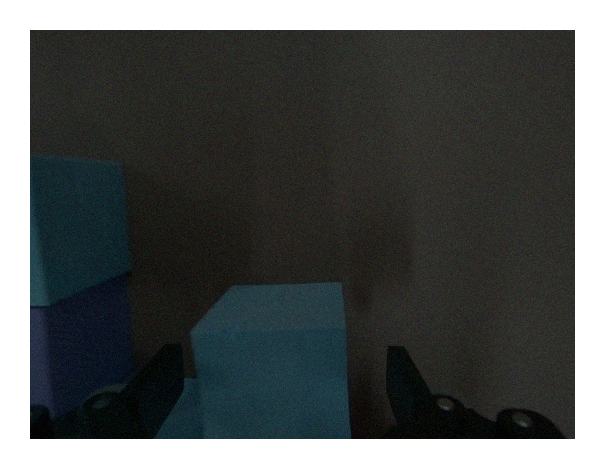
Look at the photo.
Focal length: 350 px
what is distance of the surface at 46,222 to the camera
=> Around 13.4 cm.
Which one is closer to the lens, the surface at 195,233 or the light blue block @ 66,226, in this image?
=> The light blue block @ 66,226.
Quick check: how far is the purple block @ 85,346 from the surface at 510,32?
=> Around 24.7 cm.
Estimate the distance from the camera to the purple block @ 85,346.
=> Around 15.9 cm.
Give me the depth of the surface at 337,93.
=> Around 17.2 cm.
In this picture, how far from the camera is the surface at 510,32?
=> Around 16.2 cm.
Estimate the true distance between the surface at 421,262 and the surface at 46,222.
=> Around 16.9 cm.
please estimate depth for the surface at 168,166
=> Around 18.4 cm.
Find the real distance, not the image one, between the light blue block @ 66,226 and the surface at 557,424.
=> Around 26.7 cm.
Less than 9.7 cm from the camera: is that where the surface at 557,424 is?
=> No.
